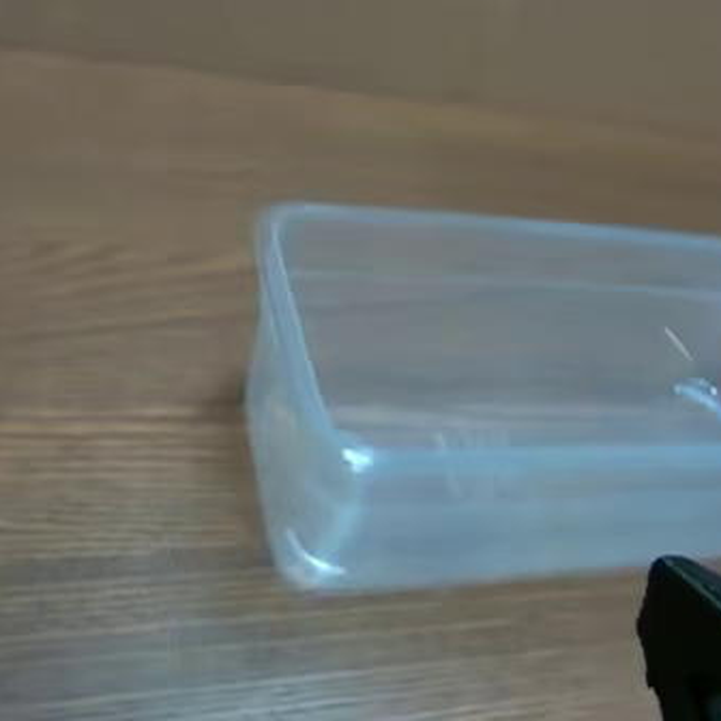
Which direction and how far sideways to align the fingertips with the container near column 558, row 398? -> Right 14.1 centimetres
Tool tip moves 20 centimetres along its heading. Still short of the container near column 558, row 398 afterwards? (yes/no) -> Yes
